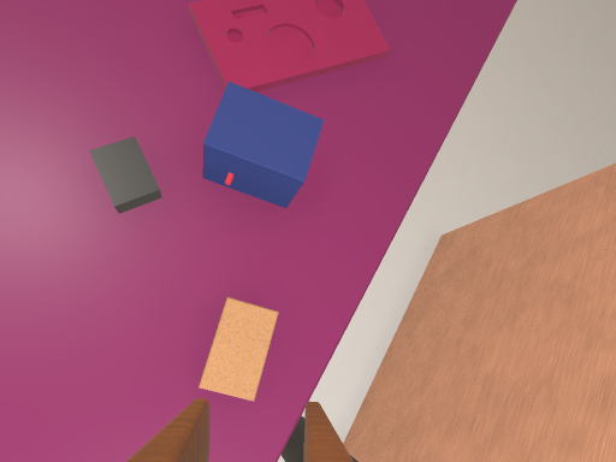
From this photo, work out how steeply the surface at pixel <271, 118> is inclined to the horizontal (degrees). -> 0
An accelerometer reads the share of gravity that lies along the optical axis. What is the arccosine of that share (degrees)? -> 20
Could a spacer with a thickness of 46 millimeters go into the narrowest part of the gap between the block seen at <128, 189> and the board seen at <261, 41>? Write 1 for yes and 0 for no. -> 1
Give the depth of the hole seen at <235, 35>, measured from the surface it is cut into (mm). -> 4
